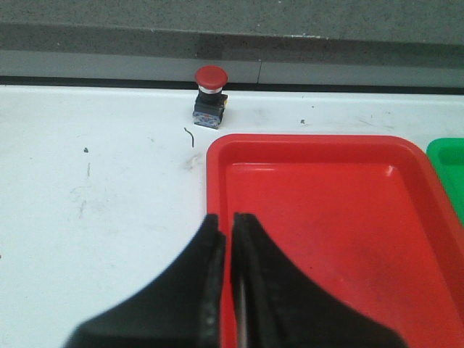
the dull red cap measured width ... 3.7 centimeters
